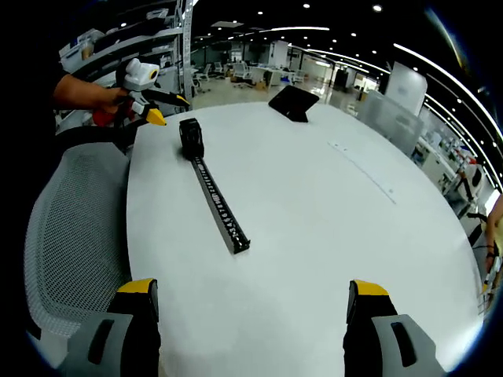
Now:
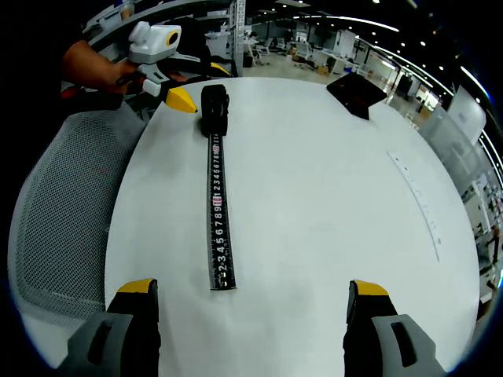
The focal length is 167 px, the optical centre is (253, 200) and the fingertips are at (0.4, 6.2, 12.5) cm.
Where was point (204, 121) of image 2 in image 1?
[185, 148]
